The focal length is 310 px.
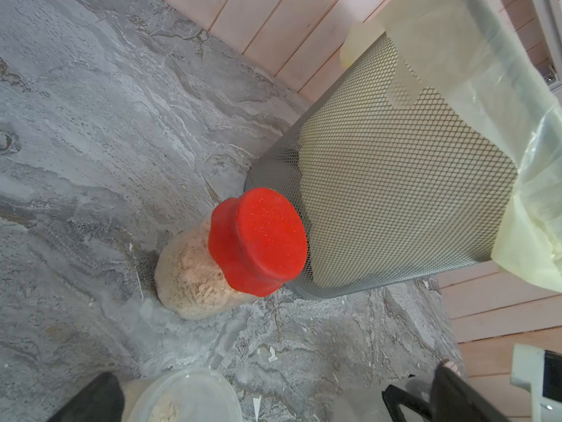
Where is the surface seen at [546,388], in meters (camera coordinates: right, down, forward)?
(0.196, 0.122, 0.231)

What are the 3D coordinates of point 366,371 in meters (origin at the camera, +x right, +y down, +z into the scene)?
(0.115, 0.201, 0.418)

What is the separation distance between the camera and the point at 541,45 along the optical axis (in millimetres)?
624

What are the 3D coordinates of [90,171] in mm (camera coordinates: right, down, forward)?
(-169, -33, 271)

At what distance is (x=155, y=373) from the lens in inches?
9.72

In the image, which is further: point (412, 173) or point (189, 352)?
point (189, 352)

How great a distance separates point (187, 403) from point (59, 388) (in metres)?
0.120

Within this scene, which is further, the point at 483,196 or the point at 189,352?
the point at 189,352

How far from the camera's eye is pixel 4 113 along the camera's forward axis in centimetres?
24.3

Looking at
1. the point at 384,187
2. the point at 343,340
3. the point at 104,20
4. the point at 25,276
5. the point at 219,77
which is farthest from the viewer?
the point at 219,77

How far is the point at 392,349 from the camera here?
1.564 ft

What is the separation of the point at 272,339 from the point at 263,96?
35.4 cm

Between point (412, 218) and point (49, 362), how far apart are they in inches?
11.33

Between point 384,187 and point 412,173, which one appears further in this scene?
point 384,187

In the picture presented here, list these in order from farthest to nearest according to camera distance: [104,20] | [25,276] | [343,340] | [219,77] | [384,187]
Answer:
[219,77], [343,340], [104,20], [384,187], [25,276]

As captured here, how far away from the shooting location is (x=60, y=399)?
0.203m

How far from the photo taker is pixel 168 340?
26.2cm

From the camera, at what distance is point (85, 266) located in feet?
0.792

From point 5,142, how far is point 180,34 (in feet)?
0.896

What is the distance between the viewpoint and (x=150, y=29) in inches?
15.31

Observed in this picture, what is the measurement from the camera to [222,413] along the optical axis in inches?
6.12

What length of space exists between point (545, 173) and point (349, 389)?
1.010 ft

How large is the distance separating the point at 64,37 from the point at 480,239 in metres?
0.421
